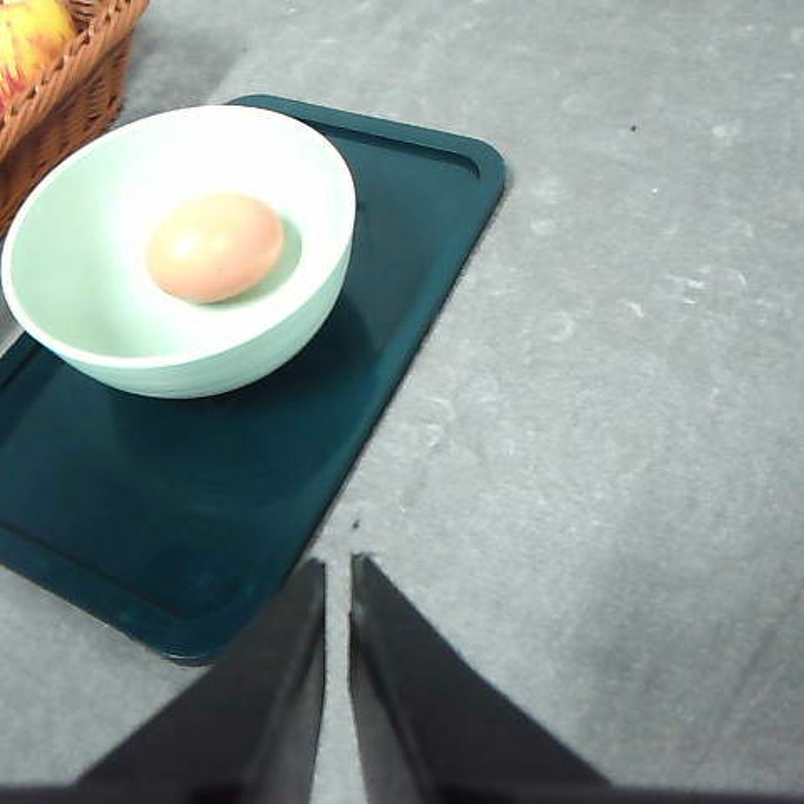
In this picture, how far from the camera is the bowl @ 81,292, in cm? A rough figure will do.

31 cm.

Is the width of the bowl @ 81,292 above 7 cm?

Yep.

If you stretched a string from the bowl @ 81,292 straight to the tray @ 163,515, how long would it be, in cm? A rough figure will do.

10 cm.

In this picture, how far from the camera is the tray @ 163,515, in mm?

284 mm.

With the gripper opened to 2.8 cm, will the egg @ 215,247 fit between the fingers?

Nope.

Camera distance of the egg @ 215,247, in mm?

303 mm.

